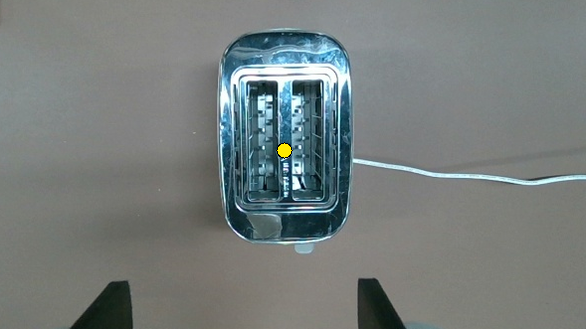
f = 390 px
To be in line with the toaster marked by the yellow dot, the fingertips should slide 0.031 meters right.
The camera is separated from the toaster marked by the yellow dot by 0.442 meters.
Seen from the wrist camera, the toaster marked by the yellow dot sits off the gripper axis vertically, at 0.023 meters up.
